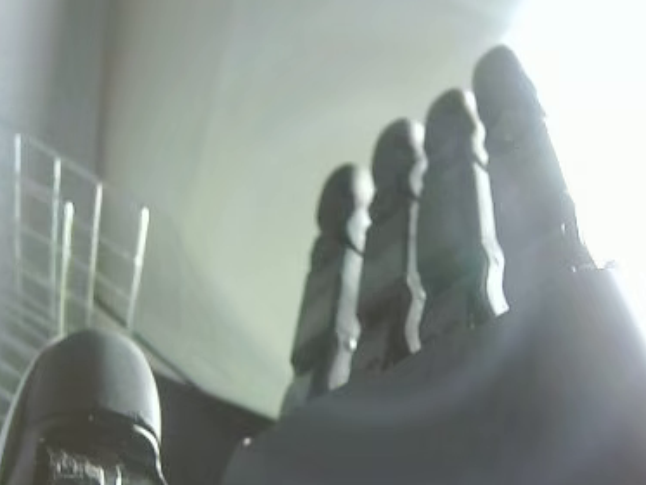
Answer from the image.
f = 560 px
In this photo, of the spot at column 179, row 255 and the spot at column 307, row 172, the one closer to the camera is the spot at column 307, row 172.
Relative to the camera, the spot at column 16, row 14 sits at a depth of 14.1 inches.
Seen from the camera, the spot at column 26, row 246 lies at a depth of 17.7 inches.
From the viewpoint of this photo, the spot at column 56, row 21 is 15.2 inches away.
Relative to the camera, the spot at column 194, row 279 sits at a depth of 21.3 inches.
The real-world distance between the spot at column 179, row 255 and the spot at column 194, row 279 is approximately 1.1 inches.
